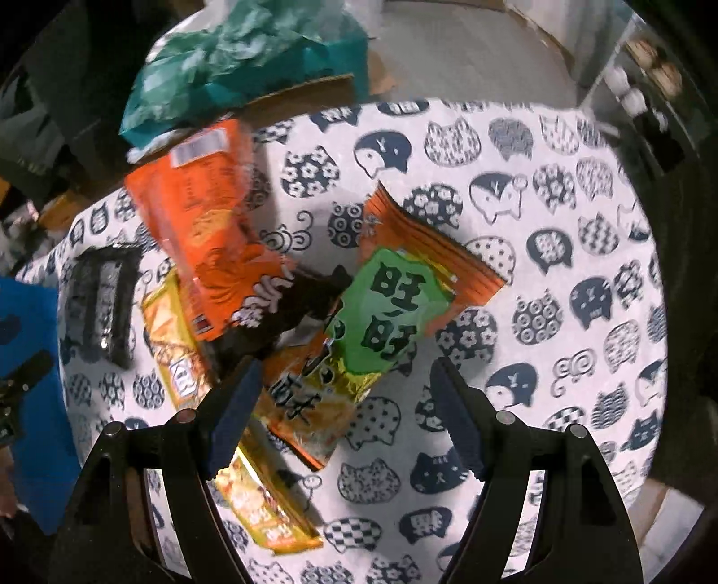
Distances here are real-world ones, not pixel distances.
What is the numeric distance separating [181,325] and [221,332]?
55mm

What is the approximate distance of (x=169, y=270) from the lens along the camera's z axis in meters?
0.191

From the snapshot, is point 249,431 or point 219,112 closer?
point 249,431

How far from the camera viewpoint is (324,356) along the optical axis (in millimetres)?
115

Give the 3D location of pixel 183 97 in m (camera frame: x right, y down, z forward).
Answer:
(-0.170, -0.200, 0.198)

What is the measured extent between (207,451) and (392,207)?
5.00 inches

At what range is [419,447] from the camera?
0.508 ft

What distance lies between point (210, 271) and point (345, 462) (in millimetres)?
144

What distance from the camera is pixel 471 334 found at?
6.41 inches

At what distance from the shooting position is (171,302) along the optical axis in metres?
0.160

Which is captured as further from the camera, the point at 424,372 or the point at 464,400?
the point at 424,372

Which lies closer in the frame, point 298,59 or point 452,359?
point 452,359

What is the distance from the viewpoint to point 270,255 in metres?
0.132

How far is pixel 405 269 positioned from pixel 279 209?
107 millimetres

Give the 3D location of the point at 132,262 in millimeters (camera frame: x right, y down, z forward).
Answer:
(-187, -25, 187)

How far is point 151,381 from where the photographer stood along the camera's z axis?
0.180 m

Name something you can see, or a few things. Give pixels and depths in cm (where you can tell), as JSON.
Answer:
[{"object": "seaweed pack", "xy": [101, 301]}, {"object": "orange bag", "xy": [207, 215], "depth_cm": 11.4}, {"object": "green-and-orange bag", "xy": [385, 306], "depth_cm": 11.6}, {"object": "yellow box", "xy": [188, 359], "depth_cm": 15.1}]

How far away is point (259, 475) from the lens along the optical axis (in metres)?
0.134
